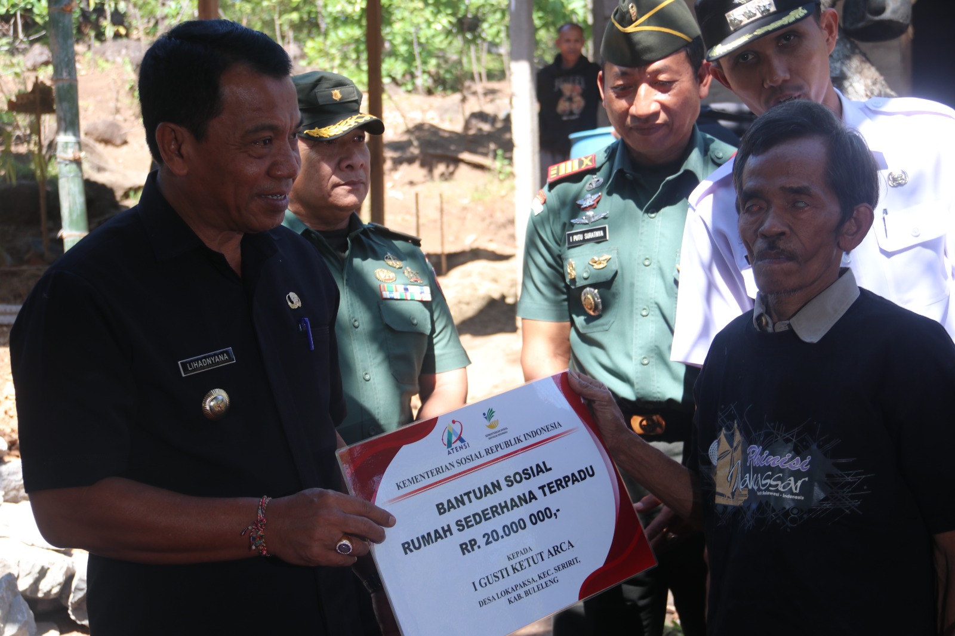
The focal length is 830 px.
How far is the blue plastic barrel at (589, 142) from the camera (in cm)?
455.5
